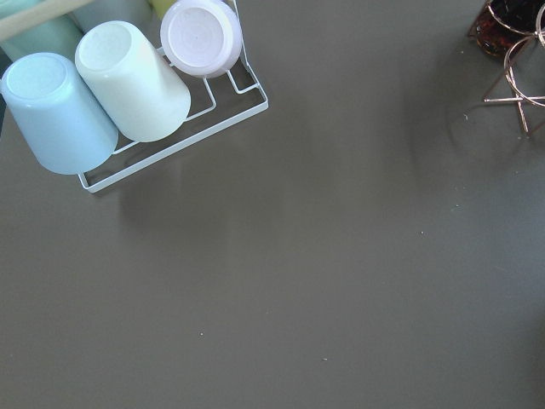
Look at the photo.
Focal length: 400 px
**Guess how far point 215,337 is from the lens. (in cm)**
roughly 39.4 centimeters

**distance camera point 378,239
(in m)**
roughly 0.413 meters

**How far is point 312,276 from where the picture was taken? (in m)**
roughly 0.406 meters

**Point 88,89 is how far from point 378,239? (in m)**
roughly 0.306 meters

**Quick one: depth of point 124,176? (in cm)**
roughly 44.8 centimeters

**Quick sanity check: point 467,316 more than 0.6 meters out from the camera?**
nope

